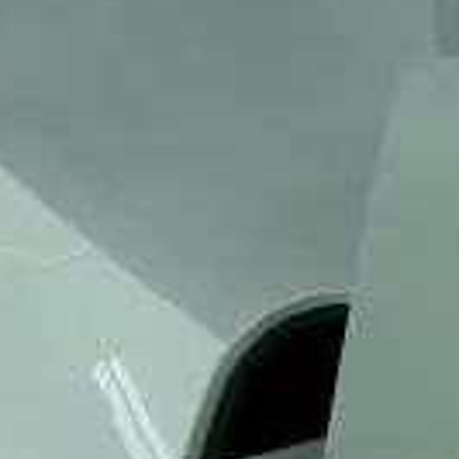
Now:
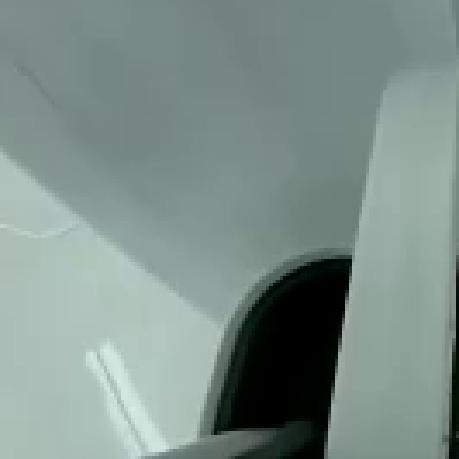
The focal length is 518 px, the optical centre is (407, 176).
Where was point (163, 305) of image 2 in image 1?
[173, 323]
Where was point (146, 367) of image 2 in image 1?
[156, 386]
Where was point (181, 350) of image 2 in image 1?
[189, 365]
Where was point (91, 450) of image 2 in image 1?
out of view
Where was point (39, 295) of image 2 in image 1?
[51, 318]
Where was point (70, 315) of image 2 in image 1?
[82, 338]
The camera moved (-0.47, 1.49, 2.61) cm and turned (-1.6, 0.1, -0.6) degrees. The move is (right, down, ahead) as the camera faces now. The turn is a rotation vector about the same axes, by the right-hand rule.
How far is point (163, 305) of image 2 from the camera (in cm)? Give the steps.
Same point in image 1: (173, 323)
Lens distortion: too large to triangulate
Estimated depth ≈ 51.9 cm
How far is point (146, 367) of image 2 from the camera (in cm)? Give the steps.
Same point in image 1: (156, 386)
Lens distortion: too large to triangulate
Estimated depth ≈ 48.0 cm
